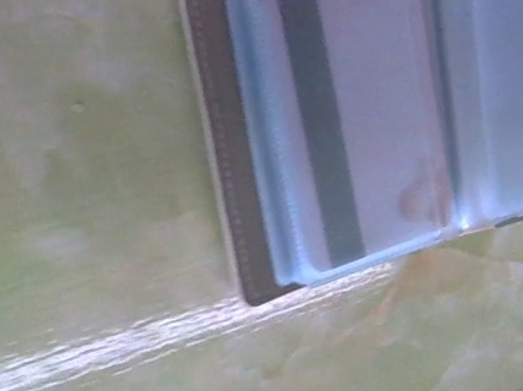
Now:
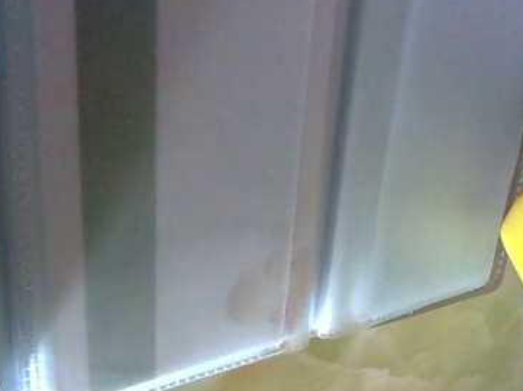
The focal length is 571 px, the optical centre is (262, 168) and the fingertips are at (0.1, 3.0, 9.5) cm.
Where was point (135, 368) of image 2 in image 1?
[354, 250]
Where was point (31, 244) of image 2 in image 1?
[286, 181]
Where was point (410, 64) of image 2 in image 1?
[484, 45]
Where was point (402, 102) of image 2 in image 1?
[485, 72]
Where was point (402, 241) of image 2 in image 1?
[509, 160]
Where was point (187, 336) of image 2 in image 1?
[379, 230]
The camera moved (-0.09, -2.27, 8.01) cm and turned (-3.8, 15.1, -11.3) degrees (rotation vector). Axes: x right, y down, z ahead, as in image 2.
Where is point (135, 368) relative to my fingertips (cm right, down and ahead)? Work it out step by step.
In image 1: (354, 250)
Lens distortion: small
Without the rotation = (354, 250) rotated by (3.8, -15.1, 11.3) degrees = (189, 213)
Disparity in y = 213 - 368 = -155 px
Pixels from centre = 213 - 168 = 45 px
Depth = (focal length × move down - pixels from centre × move ahead) / disparity = (571 × (-2.27) - 45 × 8.01) / (-155) = (-1296.17 - 360.45) / (-155) = -1656.62 / (-155) = 10.7 cm
Right of the camera = (x - centre x) × depth / focal length = (135 - 262) × 10.7 / 571 = -2.4 cm
Down from the camera = (y - centre y) × depth / focal length = (368 - 168) × 10.7 / 571 = 3.7 cm
From the fingertips = (right, down, depth) - fingertips = (-2.4, 3.7, 10.7) - (0.1, 3.0, 9.5) = (-2.5, 0.7, 1.2) cm
Would the fingertips close on that exact spot? maybe
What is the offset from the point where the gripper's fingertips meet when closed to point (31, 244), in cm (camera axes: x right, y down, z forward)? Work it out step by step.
In image 1: (286, 181)
Lens distortion: small
Without the rotation = (286, 181) rotated by (3.8, -15.1, 11.3) degrees = (135, 132)
Disparity in y = 132 - 244 = -112 px
Pixels from centre = 132 - 168 = -36 px
Depth = (focal length × move down - pixels from centre × move ahead) / disparity = (571 × (-2.27) - (-36) × 8.01) / (-112) = (-1296.17 - (-288.36)) / (-112) = -1007.81 / (-112) = 9.0 cm
Right of the camera = (x - centre x) × depth / focal length = (31 - 262) × 9.0 / 571 = -3.6 cm
Down from the camera = (y - centre y) × depth / focal length = (244 - 168) × 9.0 / 571 = 1.2 cm
From the fingertips = (right, down, depth) - fingertips = (-3.6, 1.2, 9.0) - (0.1, 3.0, 9.5) = (-3.7, -1.8, -0.5) cm
Would the fingertips close on that exact spot? no
